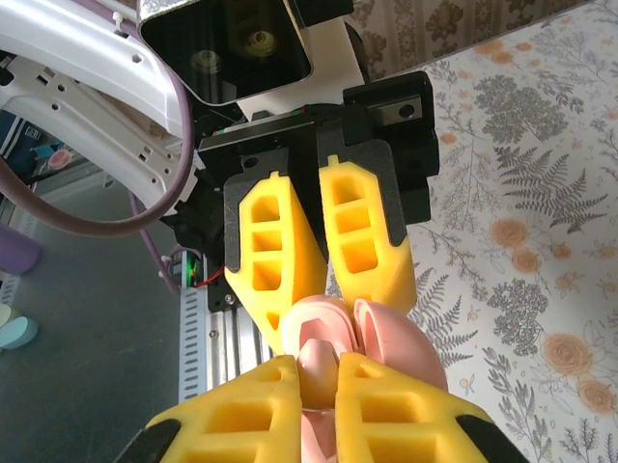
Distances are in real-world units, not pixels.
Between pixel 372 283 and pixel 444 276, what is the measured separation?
37.0cm

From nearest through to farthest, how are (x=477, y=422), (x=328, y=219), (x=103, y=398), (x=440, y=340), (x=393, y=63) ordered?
(x=477, y=422) < (x=328, y=219) < (x=440, y=340) < (x=103, y=398) < (x=393, y=63)

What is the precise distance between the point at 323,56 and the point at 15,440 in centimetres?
66.2

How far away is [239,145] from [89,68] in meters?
0.22

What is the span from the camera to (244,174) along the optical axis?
0.14 metres

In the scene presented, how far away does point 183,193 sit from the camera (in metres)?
0.43

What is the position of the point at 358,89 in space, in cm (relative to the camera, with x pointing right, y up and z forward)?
(1.9, 5.6, 14.9)

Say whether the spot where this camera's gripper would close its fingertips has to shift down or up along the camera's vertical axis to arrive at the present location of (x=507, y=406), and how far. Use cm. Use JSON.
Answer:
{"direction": "down", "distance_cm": 13.7}

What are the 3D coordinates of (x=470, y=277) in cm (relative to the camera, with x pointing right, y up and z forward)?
(18.7, -5.4, 44.3)

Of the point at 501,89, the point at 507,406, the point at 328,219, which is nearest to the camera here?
the point at 328,219

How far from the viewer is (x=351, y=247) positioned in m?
0.12

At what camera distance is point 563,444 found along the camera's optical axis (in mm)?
340

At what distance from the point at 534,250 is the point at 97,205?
2.432ft

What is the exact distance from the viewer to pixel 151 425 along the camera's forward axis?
6.2 centimetres

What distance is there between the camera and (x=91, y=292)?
61.8 centimetres

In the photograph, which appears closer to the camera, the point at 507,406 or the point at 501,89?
the point at 507,406

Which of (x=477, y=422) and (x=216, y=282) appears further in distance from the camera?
(x=216, y=282)

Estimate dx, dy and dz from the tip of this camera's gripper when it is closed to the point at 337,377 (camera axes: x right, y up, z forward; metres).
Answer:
(0.005, 0.003, -0.008)

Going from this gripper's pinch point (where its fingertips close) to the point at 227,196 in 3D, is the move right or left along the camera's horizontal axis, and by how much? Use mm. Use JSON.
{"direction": "left", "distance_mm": 32}

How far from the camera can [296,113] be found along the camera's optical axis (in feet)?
0.49

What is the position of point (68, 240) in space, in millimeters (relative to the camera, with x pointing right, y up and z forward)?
(-461, -18, 706)

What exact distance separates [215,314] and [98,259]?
0.28m

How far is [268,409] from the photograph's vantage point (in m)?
0.07

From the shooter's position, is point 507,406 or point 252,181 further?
point 507,406

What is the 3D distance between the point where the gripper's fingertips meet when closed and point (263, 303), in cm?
3.5

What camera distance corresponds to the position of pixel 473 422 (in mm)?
60

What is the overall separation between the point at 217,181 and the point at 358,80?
7.2 cm
